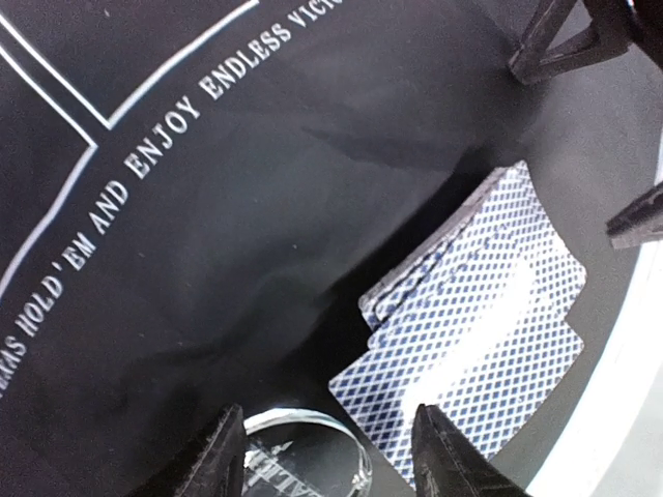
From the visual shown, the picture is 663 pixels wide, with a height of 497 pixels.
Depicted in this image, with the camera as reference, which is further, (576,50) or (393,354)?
(576,50)

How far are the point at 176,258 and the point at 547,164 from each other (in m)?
0.17

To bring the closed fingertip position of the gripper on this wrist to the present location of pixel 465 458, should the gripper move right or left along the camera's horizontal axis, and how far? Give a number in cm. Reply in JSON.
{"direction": "right", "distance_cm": 2.9}

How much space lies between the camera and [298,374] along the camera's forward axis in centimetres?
11.1

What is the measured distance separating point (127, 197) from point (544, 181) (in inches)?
6.87

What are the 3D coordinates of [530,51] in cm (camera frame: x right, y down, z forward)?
(9.4, -9.0, 12.9)

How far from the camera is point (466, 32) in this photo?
0.449ft

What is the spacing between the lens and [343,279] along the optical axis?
0.381 ft

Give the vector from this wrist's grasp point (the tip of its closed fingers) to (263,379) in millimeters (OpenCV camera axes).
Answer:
(-21, -8, 14)

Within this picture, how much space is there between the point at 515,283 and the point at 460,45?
0.11 metres

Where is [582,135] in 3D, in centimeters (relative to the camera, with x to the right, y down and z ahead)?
(14.6, -6.3, 16.0)

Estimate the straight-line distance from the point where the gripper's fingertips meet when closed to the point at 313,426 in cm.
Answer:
2.1

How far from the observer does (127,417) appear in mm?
94

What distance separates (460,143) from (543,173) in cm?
5.3

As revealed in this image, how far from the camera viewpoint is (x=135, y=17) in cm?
9.5

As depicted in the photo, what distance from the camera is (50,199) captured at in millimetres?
88

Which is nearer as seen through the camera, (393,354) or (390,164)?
(393,354)

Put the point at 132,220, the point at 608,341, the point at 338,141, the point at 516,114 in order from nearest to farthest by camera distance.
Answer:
the point at 132,220, the point at 338,141, the point at 516,114, the point at 608,341

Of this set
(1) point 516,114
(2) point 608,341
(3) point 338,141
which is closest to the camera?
(3) point 338,141

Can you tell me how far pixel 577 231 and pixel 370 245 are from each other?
123 mm

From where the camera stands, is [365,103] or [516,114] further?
[516,114]

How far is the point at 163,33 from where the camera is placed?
9.8 cm

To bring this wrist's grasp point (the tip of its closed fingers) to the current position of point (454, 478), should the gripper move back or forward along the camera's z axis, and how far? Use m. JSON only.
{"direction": "back", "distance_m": 0.034}

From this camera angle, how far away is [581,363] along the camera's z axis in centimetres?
15.6

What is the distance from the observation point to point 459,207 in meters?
0.13

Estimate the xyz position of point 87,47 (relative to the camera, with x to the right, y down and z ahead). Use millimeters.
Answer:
(-84, -69, 90)

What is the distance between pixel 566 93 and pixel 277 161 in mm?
170
